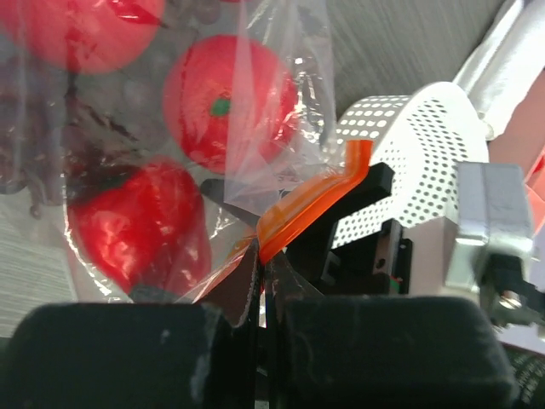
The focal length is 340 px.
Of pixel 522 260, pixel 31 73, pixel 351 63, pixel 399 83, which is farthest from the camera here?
pixel 399 83

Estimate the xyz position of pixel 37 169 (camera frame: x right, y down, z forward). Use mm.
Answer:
(-158, -24, 221)

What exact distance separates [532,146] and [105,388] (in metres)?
0.648

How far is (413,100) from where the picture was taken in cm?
27.6

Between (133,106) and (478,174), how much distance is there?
216 millimetres

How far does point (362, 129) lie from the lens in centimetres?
30.5

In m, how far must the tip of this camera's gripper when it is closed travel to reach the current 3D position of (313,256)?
0.074

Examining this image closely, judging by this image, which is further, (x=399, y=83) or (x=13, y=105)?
(x=399, y=83)

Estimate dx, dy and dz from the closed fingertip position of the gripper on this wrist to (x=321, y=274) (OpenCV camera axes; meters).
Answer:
(0.032, 0.022, 0.048)

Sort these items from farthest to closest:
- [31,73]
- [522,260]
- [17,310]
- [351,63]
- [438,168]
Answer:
[438,168] > [351,63] > [17,310] > [31,73] > [522,260]

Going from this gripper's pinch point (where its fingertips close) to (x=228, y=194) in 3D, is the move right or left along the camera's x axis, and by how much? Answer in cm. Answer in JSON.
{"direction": "left", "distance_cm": 2.6}

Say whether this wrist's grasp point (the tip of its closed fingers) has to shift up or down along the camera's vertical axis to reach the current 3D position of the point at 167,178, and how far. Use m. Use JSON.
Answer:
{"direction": "up", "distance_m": 0.035}

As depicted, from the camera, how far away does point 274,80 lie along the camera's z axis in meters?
0.221

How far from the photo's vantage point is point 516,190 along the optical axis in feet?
0.406

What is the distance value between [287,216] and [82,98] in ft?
0.575

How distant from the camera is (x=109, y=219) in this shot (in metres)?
0.184

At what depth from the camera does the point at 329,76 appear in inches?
12.67

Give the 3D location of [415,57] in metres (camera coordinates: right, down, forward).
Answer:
(0.166, -0.173, 0.385)

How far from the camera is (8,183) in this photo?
0.214 m

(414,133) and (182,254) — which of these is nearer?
(182,254)

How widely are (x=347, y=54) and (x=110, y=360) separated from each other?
349 mm

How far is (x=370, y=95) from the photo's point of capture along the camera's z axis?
36.7 cm

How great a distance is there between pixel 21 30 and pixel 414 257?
0.826 feet

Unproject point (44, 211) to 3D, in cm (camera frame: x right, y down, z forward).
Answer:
(-15.9, 0.4, 23.0)

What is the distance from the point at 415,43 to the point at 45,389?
440 millimetres

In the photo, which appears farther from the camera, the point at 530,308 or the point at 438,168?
the point at 438,168

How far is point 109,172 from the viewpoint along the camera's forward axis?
234 millimetres
